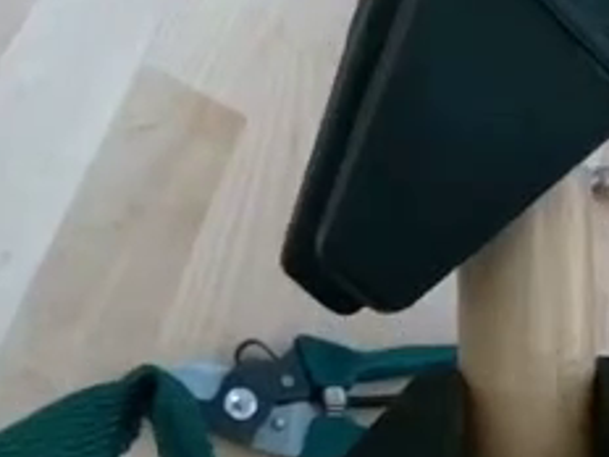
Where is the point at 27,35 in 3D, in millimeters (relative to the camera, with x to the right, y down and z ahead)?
(-105, -75, 351)

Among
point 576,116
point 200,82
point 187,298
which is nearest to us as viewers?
point 576,116

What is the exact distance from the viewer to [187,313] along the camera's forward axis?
33.5 cm

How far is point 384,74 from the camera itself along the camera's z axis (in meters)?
0.085

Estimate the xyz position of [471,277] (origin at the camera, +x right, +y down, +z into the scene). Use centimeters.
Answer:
(2.0, 0.6, 9.8)

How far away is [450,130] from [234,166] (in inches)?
11.15

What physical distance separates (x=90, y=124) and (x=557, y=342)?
0.283 m

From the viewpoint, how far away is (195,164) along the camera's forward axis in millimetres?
358

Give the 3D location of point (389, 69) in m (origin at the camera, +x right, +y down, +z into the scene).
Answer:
(0.009, -0.016, 0.084)

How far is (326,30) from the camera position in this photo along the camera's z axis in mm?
409

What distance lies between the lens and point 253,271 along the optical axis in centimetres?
35.1

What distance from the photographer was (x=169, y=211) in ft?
1.140

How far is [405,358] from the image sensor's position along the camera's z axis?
349 millimetres

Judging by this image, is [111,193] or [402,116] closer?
[402,116]

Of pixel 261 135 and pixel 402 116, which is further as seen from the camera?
pixel 261 135

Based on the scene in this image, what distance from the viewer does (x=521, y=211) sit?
88 millimetres

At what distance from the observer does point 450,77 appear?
84 mm

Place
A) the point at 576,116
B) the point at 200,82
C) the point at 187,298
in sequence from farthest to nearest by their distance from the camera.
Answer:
the point at 200,82, the point at 187,298, the point at 576,116

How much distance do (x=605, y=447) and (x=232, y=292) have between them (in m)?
0.264

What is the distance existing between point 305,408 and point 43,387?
3.64 inches

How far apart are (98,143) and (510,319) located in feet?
0.905

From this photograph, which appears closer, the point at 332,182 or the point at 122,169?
the point at 332,182
